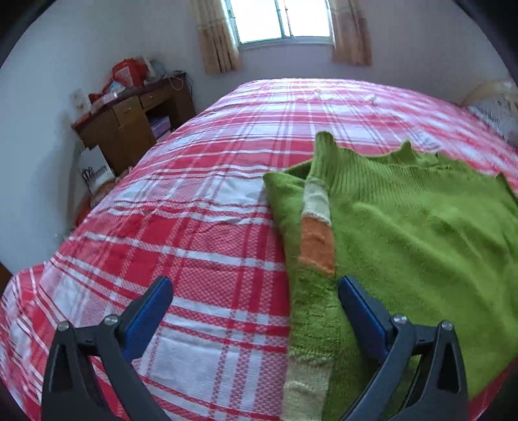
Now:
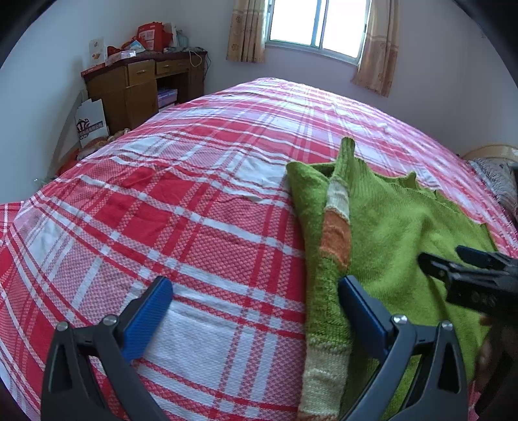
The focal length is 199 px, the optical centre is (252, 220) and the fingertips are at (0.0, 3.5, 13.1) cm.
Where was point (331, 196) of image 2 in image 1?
[307, 200]
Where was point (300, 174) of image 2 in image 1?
[276, 185]
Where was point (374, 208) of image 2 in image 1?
[362, 199]
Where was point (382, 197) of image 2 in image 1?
[373, 184]
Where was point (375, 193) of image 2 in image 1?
[364, 182]
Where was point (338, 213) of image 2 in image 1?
[316, 217]
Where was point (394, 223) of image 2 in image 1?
[388, 208]
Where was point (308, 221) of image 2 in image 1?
[286, 233]
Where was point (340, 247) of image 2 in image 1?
[322, 254]
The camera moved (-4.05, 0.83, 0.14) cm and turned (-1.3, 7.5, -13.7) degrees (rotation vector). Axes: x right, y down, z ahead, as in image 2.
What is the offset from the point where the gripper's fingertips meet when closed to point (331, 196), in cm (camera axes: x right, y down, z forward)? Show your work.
Match in image 1: (307, 200)
Lens distortion: too large to triangulate
Estimated depth ~ 14.3 cm
Right of the camera ~ 6.0 cm
Down from the camera ~ -1.9 cm
Offset = (right, down, depth) - fingertips = (6.0, -1.9, 14.3) - (0.0, 3.5, 13.1) = (6.0, -5.4, 1.2) cm
Is that point where the fingertips would close? no
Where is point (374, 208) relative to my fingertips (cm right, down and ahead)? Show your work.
Match in image 1: (362, 199)
Lens distortion: too large to triangulate
Estimated depth ~ 16.4 cm
Right of the camera ~ 11.7 cm
Down from the camera ~ -1.2 cm
Offset = (right, down, depth) - fingertips = (11.7, -1.2, 16.4) - (0.0, 3.5, 13.1) = (11.7, -4.7, 3.3) cm
Is that point where the fingertips would close? no
